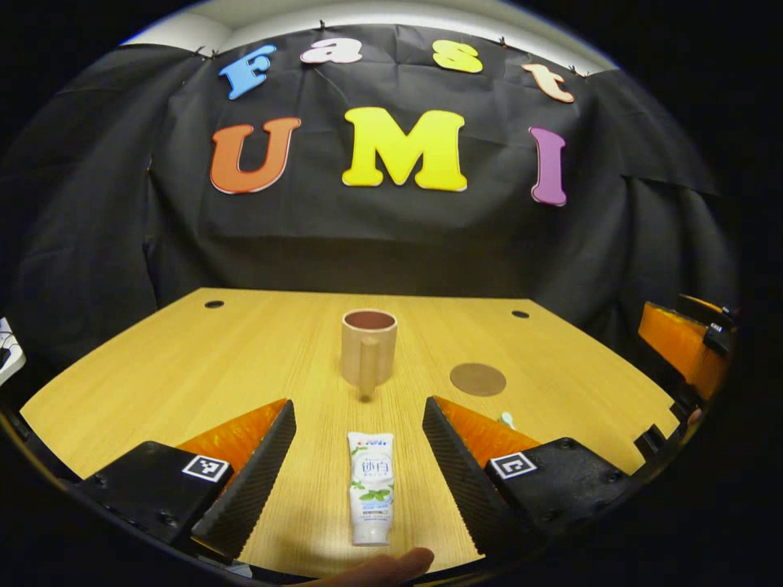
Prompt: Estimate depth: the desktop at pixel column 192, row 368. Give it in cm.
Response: 32.8 cm

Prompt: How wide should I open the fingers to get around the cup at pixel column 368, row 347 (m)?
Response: 0.066 m

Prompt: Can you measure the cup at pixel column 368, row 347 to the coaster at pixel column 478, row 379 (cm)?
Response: 19.6 cm

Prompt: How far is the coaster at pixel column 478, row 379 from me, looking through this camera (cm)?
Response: 34.9 cm

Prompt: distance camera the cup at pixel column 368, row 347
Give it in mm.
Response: 285 mm

